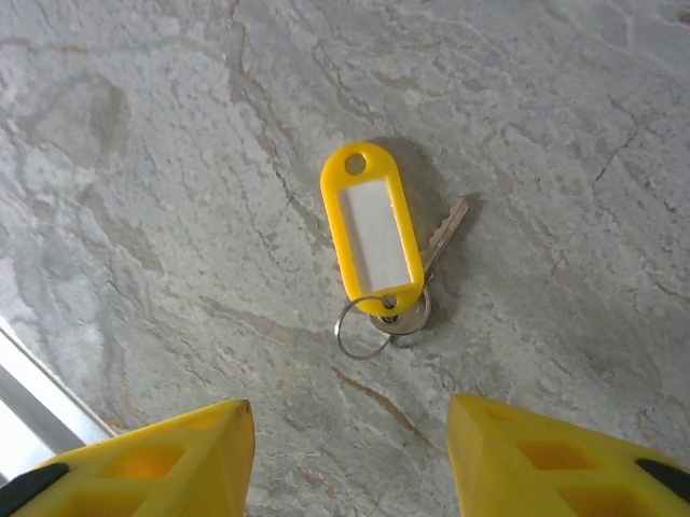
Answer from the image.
What is the true 3D distance from the spot at pixel (29,391) to the keys @ (372,243) in cm? 12.5 centimeters
As seen in the photo, which lies farther from the camera: the spot at pixel (444,447) or the spot at pixel (29,391)? the spot at pixel (29,391)
Estimate the real-world distance between the spot at pixel (444,447) and the spot at pixel (419,215). In cm, please. 6.5 centimeters
Can you measure the spot at pixel (42,91) to the spot at pixel (298,365) in cm? 12.1 centimeters
Let me know the depth of the spot at pixel (42,91). In cm, please. 13.5 centimeters
The spot at pixel (465,347) — depth in cm? 11.5 centimeters
camera to the spot at pixel (298,365) distance pls
In cm, please. 12.2 centimeters
